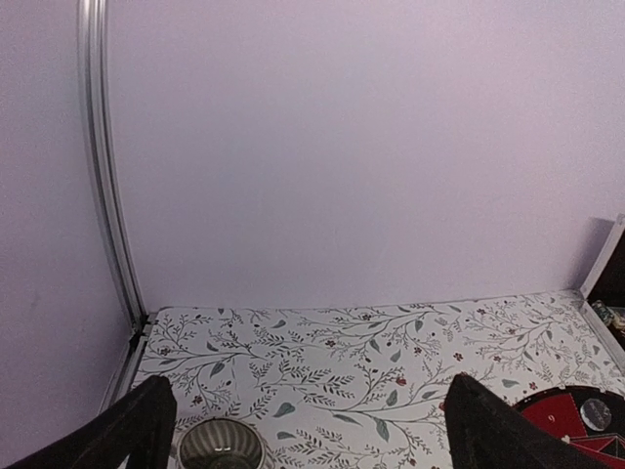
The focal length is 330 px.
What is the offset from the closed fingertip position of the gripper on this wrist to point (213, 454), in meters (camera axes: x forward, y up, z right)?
(0.208, -0.198, -0.107)

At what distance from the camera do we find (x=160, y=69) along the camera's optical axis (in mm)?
377

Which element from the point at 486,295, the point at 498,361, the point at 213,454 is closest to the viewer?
the point at 213,454

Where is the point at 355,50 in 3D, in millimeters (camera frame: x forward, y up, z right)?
(390, 235, 61)

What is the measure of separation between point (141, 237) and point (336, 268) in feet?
1.058

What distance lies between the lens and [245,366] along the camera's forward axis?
1.486ft

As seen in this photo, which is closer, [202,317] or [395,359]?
[395,359]

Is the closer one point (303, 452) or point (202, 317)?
point (303, 452)

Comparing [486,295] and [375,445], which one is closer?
[375,445]

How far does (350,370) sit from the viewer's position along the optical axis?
0.457 m

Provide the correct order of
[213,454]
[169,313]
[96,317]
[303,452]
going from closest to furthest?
1. [213,454]
2. [303,452]
3. [96,317]
4. [169,313]

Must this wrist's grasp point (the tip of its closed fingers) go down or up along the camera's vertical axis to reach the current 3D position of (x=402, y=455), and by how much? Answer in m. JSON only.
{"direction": "down", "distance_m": 0.224}

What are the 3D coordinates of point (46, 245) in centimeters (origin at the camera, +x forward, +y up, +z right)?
(30.5, -1.8, -30.7)

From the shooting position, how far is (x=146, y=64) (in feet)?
1.216

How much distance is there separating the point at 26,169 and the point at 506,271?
0.784 metres

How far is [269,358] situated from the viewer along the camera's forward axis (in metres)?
0.472

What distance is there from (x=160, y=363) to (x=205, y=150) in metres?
0.318

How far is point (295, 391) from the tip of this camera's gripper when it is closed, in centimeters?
36.9

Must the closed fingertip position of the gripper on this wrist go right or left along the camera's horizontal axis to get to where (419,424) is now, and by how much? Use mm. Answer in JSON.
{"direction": "right", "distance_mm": 145}

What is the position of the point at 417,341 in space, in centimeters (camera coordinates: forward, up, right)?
(51.4, -18.5, 17.9)

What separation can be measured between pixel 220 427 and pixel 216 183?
0.319 m

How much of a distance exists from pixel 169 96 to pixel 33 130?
186mm

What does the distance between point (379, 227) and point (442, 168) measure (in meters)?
0.136

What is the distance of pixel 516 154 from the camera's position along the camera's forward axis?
47.4 cm

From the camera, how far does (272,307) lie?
22.48 inches

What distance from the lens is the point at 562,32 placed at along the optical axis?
0.376 metres

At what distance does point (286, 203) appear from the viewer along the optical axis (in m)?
0.484
